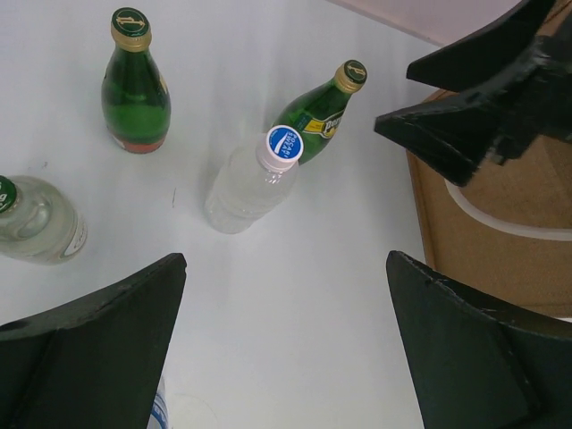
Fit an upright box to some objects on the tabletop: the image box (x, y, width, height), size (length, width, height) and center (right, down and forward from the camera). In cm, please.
- clear plastic bottle: [206, 125, 98, 109]; [5.4, 4.8, 20.4]; [-4.2, -1.8, 34.3] cm
- green glass bottle: [102, 7, 69, 147]; [5.5, 4.8, 18.5]; [-14.3, -10.3, 33.5] cm

